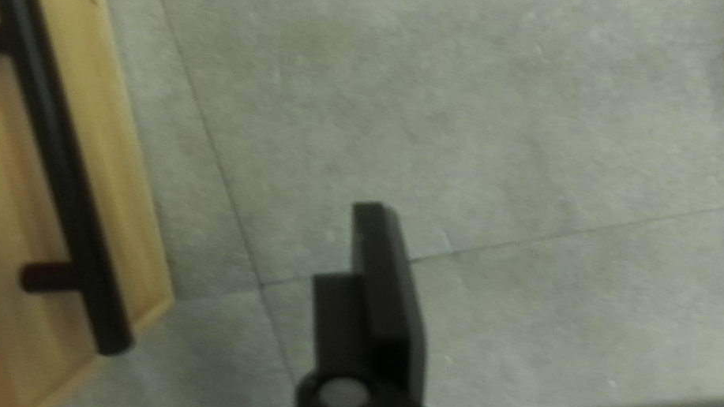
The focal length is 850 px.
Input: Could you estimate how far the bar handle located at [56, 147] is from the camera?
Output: About 245 mm
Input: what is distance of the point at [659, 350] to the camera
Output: About 305 mm
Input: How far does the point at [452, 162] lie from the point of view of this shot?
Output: About 304 mm
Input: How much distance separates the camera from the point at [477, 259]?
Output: About 314 mm
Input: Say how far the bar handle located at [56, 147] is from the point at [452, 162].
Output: About 134 mm
